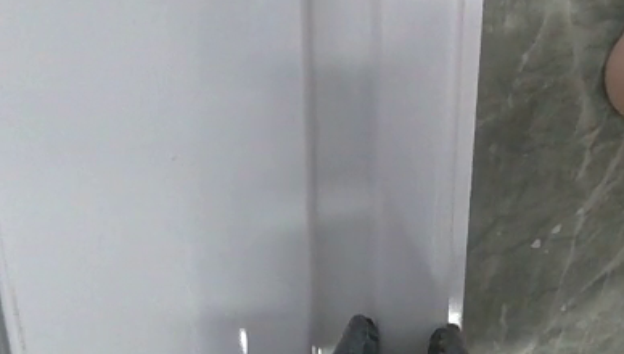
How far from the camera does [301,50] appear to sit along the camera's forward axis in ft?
0.59

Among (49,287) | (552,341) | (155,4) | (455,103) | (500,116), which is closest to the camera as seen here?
(455,103)

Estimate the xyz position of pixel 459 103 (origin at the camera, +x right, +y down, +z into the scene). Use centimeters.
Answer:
(2.8, -1.4, 13.3)

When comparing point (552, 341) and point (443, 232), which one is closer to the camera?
point (443, 232)

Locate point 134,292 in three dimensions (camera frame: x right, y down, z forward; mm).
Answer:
(-47, 31, 196)

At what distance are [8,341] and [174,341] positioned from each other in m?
0.04

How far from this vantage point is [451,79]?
5.19 inches

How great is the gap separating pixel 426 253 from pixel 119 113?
0.288ft

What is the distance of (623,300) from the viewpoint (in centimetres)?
29.1

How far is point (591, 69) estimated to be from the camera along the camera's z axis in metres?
0.26

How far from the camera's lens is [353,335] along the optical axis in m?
0.13

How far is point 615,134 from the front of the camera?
0.27 meters

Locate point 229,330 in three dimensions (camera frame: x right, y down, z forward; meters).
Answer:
(-0.023, 0.043, 0.200)

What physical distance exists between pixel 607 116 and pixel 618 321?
0.10 m

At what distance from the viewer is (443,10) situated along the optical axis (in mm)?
129

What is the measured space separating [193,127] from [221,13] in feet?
0.10

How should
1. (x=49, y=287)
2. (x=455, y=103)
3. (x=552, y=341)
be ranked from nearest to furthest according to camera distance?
(x=455, y=103), (x=49, y=287), (x=552, y=341)

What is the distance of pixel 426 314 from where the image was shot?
136mm

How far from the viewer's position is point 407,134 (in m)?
0.13

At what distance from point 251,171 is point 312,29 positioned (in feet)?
0.13

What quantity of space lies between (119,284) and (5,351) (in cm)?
3.6

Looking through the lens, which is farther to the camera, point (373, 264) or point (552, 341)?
point (552, 341)
